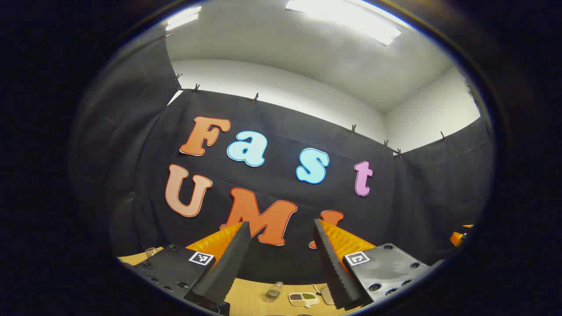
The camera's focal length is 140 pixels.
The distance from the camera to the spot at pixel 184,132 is 68.3cm.
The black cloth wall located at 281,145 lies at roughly 71.9cm from the camera.
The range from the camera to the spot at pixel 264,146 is 70.5cm.
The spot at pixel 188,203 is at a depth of 58.8cm.
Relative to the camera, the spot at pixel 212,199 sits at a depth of 60.4cm.
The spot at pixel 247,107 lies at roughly 79.3cm from the camera.
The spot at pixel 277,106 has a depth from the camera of 82.1cm.
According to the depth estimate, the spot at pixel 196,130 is 68.7cm from the camera.
